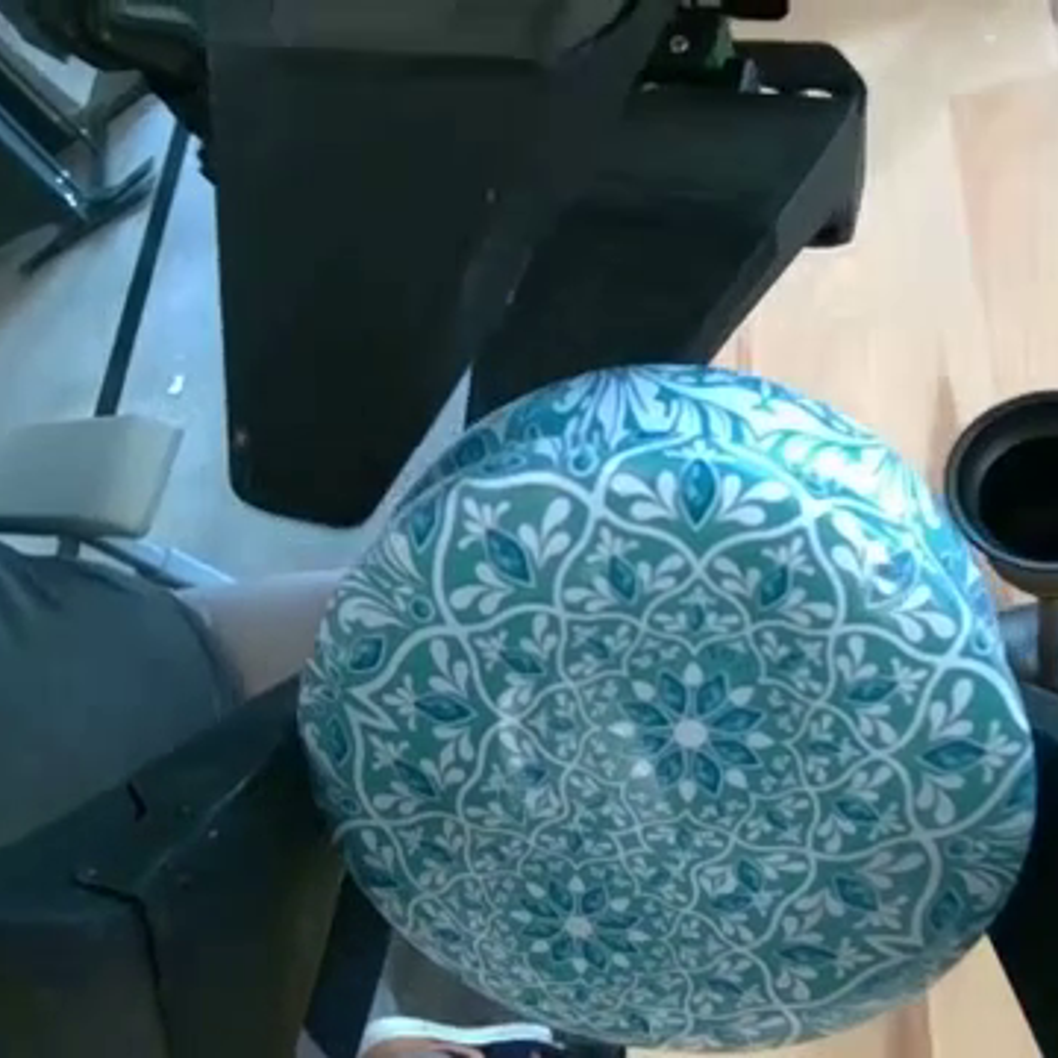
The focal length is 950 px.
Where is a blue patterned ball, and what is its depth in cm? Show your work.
Pixel: (662, 721)
Endpoints: (332, 813), (995, 621)
Apparent size = √((995 − 332)² + (813 − 621)²) = 690 px
Actual size ≈ 6.0 cm
Distance from the camera = focal length × actual size ÷ apparent size = 950 × 6.0 ÷ 690 = 8.3 cm
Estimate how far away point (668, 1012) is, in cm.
9.1
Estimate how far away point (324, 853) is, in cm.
8.9
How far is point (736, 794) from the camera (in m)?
0.08
